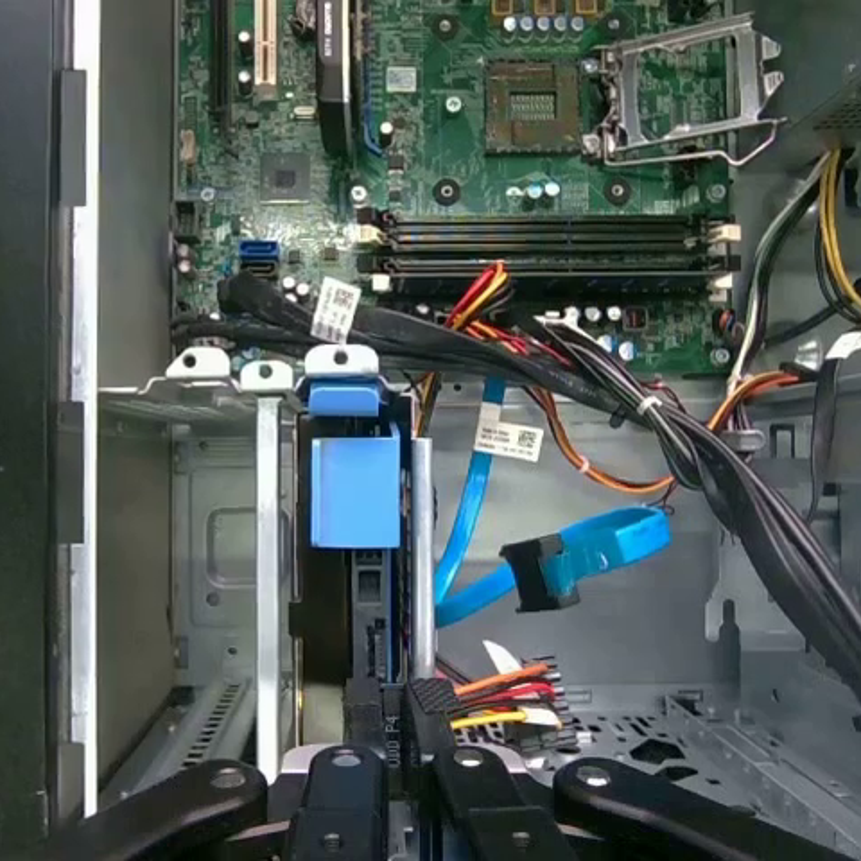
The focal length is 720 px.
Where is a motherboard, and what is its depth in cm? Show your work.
Location: (391, 147)
Edge pixels: (176, 187), (729, 187)
Size in the image = 729 − 176 = 553 px
Real size ≈ 24.3 cm
Depth = focal length × real size ÷ size in the image = 720 × 24.3 ÷ 553 = 31.6 cm
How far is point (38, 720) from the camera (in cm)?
15.2
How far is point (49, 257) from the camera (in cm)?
15.6
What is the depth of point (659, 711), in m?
0.31
